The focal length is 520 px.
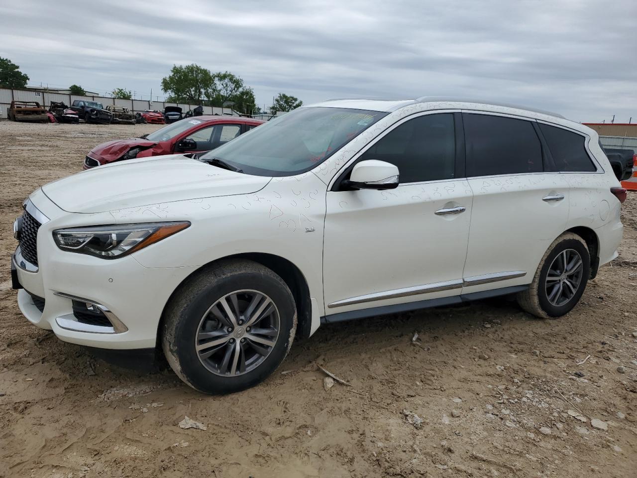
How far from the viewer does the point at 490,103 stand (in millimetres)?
4258

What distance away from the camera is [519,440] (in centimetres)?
298

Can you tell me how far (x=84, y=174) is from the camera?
376 centimetres

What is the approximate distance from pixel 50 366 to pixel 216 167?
1708mm

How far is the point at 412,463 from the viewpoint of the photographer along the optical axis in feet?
8.98

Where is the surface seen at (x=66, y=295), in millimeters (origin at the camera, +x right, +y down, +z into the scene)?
(-1358, 302, 2822)

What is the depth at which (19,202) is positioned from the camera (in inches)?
332

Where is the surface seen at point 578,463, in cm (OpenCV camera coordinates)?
(140, 121, 283)

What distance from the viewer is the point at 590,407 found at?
3383mm

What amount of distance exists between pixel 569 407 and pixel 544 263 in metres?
1.44

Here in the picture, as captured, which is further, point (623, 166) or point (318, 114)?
point (623, 166)

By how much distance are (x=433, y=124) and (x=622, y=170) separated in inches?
114

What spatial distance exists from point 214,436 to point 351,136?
2.06 m

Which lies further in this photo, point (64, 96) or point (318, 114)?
point (64, 96)

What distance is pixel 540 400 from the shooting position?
11.2 ft

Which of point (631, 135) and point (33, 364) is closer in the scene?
point (33, 364)

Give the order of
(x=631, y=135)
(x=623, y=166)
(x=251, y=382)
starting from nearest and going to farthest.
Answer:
(x=251, y=382), (x=623, y=166), (x=631, y=135)

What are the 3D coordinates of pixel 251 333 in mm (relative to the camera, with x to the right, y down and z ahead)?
(-407, 569, 3160)

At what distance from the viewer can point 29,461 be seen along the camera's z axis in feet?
8.44

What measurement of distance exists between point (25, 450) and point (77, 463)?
1.00 feet

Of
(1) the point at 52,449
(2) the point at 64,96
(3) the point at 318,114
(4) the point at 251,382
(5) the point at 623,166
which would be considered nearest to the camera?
(1) the point at 52,449

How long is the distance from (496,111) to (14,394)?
395 centimetres

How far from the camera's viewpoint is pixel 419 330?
438cm
